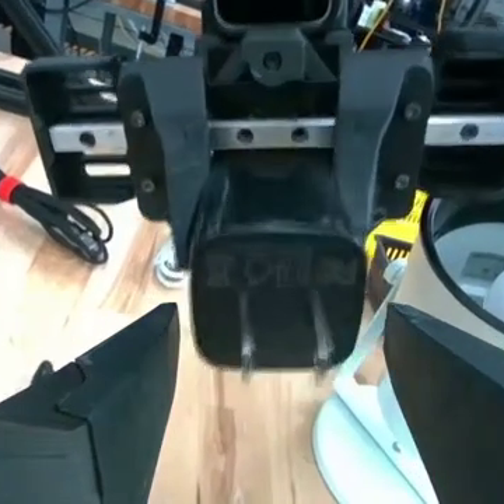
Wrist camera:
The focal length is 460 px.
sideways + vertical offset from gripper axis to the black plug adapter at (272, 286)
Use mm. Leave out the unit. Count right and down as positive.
(-6, -17)
